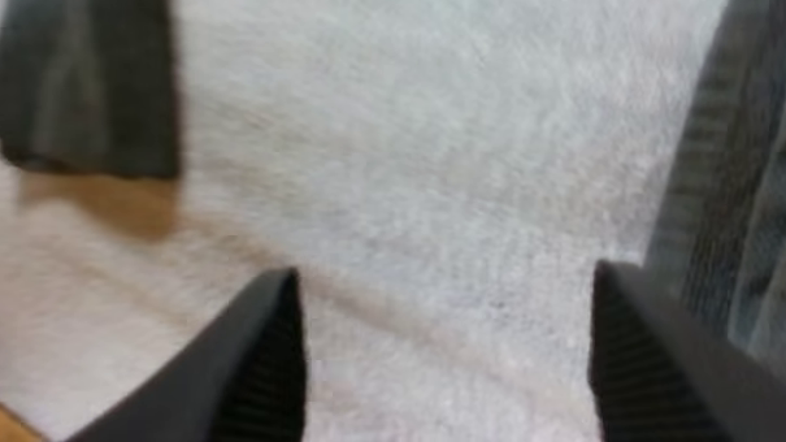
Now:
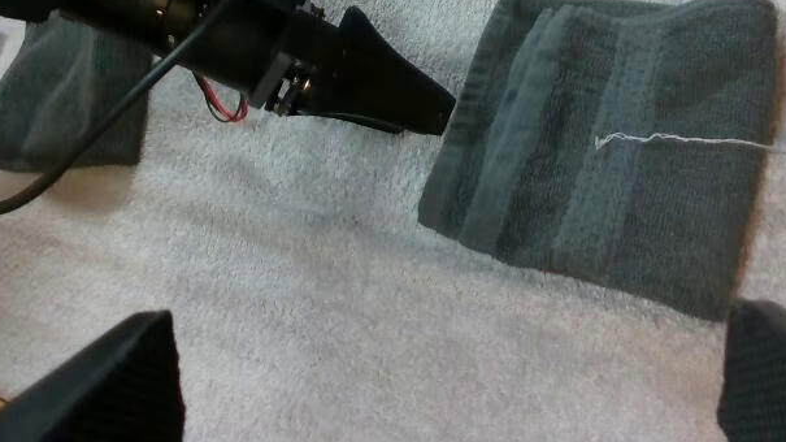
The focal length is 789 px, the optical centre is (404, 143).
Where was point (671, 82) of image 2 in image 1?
out of view
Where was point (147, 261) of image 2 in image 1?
hidden
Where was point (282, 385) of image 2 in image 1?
out of view
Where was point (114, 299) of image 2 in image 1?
hidden
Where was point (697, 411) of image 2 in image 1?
out of view
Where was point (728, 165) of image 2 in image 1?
out of view
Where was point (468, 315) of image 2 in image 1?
out of view
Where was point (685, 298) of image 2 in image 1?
out of view
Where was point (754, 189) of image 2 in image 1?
out of view
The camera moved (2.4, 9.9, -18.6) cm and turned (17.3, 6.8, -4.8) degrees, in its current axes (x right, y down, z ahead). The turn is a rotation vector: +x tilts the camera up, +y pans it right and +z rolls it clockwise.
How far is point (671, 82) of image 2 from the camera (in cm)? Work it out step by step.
Match in image 1: out of view, so can't triangulate
Estimated depth ≈ 35.7 cm
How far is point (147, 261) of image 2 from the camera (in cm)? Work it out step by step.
Match in image 1: hidden, so can't triangulate
Estimated depth ≈ 48.7 cm
